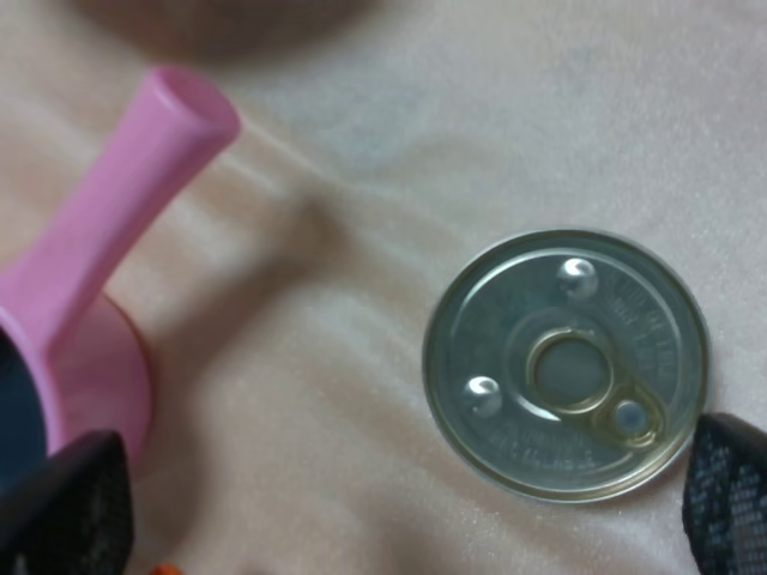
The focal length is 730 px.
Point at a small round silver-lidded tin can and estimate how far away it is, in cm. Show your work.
Pixel: (566, 346)
Edge pixels: (424, 365), (708, 365)
Size in the image = 708 − 424 = 284 px
True size ≈ 6.3 cm
Distance = focal length × true size ÷ size in the image = 730 × 6.3 ÷ 284 = 16.2 cm
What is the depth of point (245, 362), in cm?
21.6
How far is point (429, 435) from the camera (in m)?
0.21
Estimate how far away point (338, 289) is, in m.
0.21
